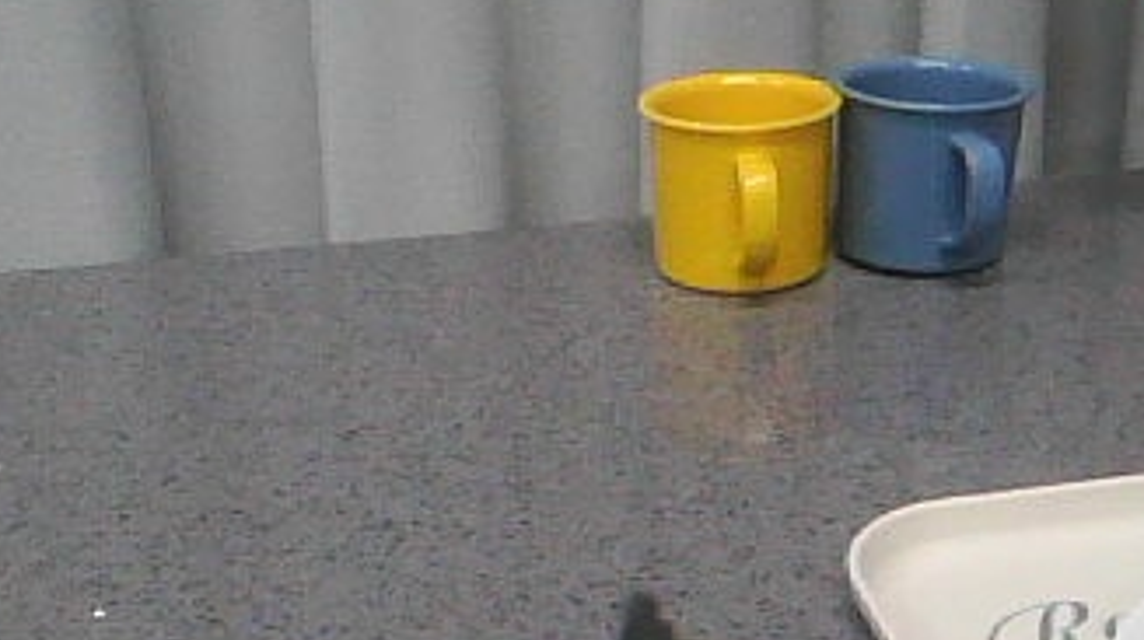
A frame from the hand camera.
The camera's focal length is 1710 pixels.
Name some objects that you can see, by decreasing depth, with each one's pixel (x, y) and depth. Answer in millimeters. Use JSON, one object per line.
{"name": "blue mug", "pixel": [928, 145], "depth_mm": 635}
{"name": "yellow mug", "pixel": [743, 159], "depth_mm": 621}

